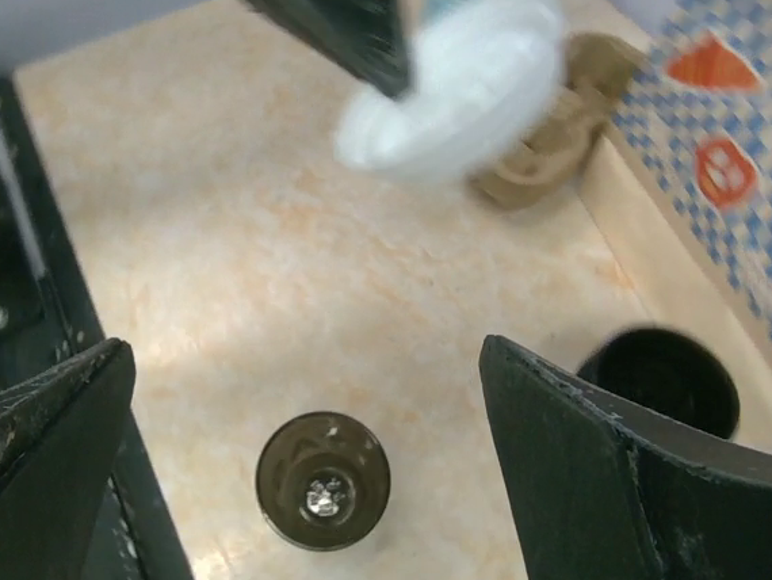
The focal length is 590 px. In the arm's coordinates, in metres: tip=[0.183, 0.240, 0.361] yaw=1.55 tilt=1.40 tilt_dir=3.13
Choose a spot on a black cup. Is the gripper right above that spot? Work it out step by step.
Black cup: at (653, 365)
Spot straight below the gripper: (314, 514)
Gap right in the picture ≈ 0.232 m
Gap up in the picture ≈ 0.091 m
Picture right, in the arm's axes = (cos(yaw), sin(yaw)) = (cos(1.55), sin(1.55)) = (0.021, 1.000)
Picture up, in the arm's axes = (-sin(yaw), cos(yaw)) = (-1.000, 0.021)
Move = gap right · picture right + gap up · picture up = 0.232 · (0.021, 1.000) + 0.091 · (-1.000, 0.021) = (-0.086, 0.234) m
Goal = tip + move = (0.183, 0.240) + (-0.086, 0.234) = (0.097, 0.474) m
Length of the move = √((-0.086)² + 0.234²) = 0.249 m
Lined up (within 0.02 m)? 0.249 ≥ 0.02, so no
